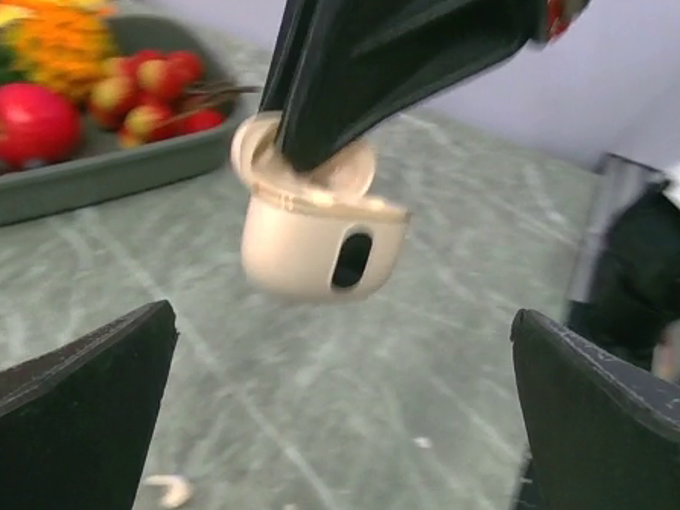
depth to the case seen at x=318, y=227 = 157 millimeters
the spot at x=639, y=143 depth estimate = 699 millimeters
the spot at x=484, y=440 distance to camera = 440 millimeters
